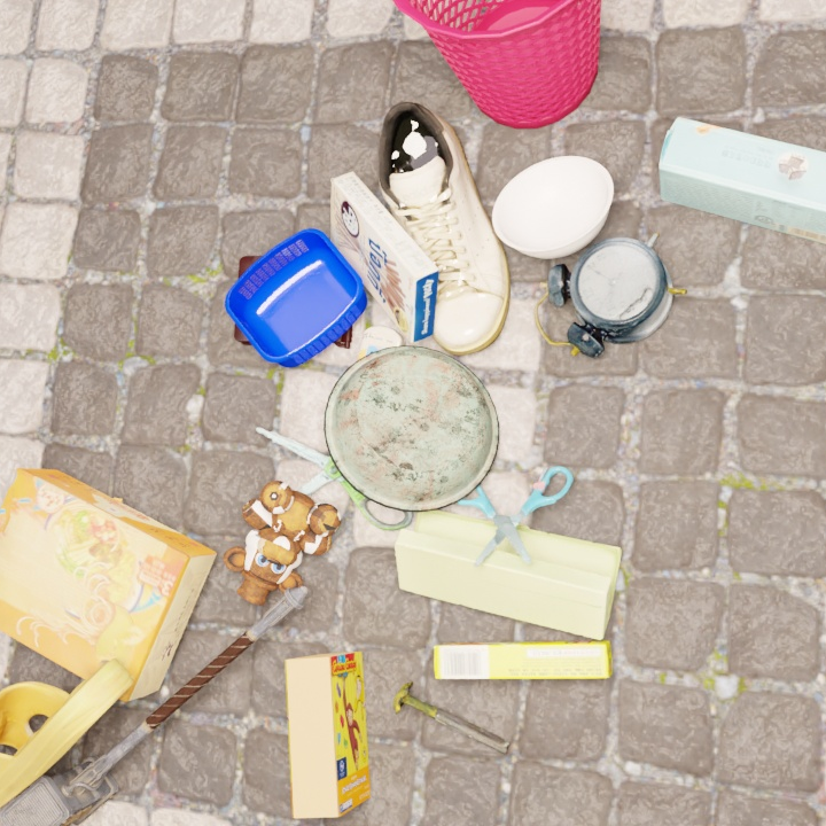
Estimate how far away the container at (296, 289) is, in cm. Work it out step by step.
Opposite edges: (234, 332), (338, 249)
True span ≈ 12.3 cm
Span in the image = sqrt((338 - 234)^2 + (332 - 249)^2) = 133 px
Focal length ≈ 1050 px
Depth = focal length * true span / span in the image = 1050 * 12.3 / 133 = 97.1 cm
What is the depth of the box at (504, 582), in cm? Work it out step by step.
Opposite edges: (394, 546), (615, 593)
True span ≈ 19.5 cm
Span in the image = sqrt((615 - 394)^2 + (593 - 546)^2) = 226 px
Depth = focal length * true span / span in the image = 1050 * 19.5 / 226 = 90.6 cm
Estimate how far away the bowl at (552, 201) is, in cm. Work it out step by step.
Opposite edges: (492, 209), (610, 208)
True span ≈ 10.6 cm
Span in the image = sqrt((610 - 492)^2 + (209 - 208)^2) = 118 px
Depth = focal length * true span / span in the image = 1050 * 10.6 / 118 = 94.3 cm
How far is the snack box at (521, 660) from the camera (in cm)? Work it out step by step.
Opposite edges: (433, 662), (611, 660)
True span ≈ 15.1 cm
Span in the image = sqrt((611 - 433)^2 + (662 - 660)^2) = 178 px
Depth = focal length * true span / span in the image = 1050 * 15.1 / 178 = 89.1 cm
